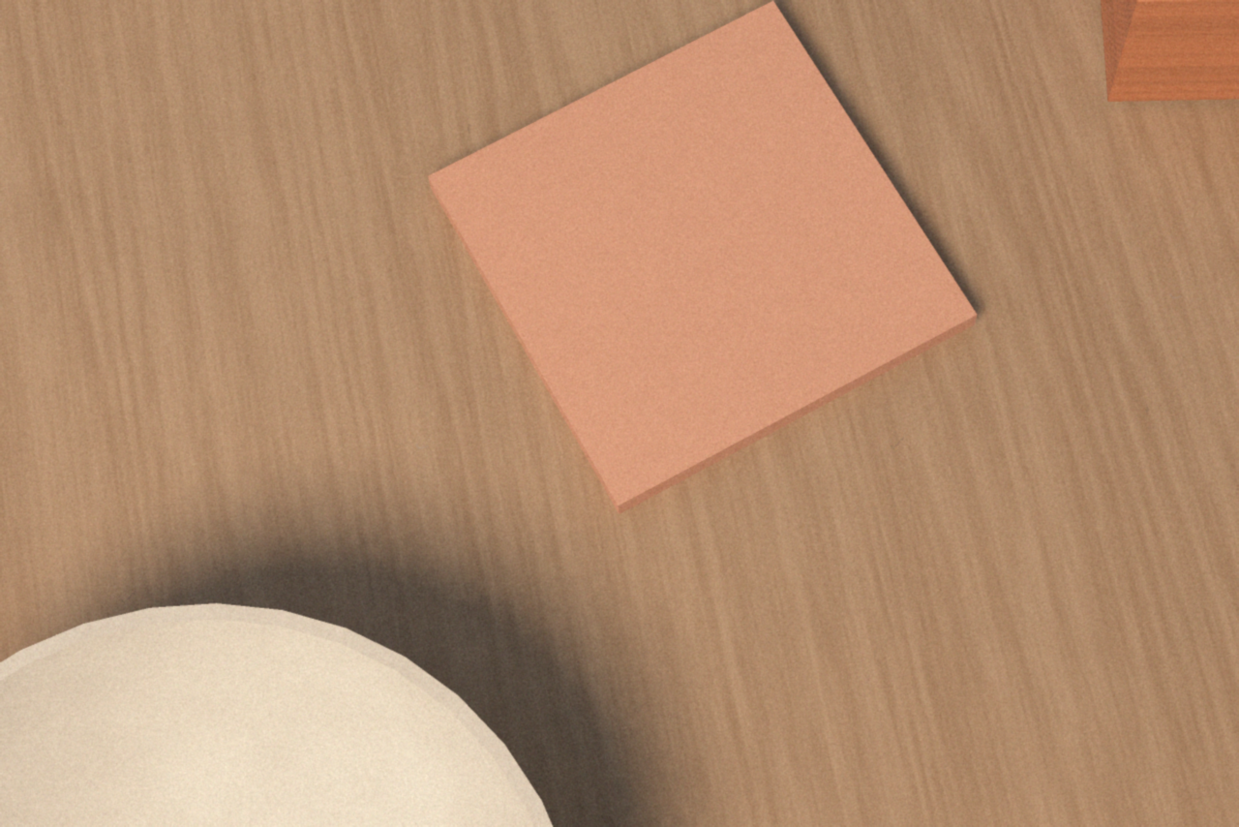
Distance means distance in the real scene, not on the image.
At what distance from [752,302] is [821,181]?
3.1 cm

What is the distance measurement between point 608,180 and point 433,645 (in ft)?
0.344

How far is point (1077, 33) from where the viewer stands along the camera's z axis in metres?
0.563

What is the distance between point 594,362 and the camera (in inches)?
21.08

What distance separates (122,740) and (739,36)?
0.197 meters

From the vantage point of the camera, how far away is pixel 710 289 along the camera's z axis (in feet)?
1.772

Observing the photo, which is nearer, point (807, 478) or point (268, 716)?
point (268, 716)

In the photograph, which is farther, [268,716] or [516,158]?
[516,158]

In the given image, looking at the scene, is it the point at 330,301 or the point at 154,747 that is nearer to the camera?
the point at 154,747

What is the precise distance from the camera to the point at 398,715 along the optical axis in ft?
1.591

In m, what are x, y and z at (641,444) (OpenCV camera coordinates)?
(0.004, 0.006, 0.529)

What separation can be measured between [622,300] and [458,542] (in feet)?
0.199

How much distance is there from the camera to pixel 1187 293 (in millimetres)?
541

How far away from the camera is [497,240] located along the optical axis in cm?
54.6

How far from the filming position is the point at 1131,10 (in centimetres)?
52.3

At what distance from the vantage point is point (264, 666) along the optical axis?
49.0 centimetres

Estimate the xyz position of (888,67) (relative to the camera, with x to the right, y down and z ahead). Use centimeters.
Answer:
(5.8, -7.4, 56.2)

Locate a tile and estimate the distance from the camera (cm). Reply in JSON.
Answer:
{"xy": [700, 255], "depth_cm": 54.3}
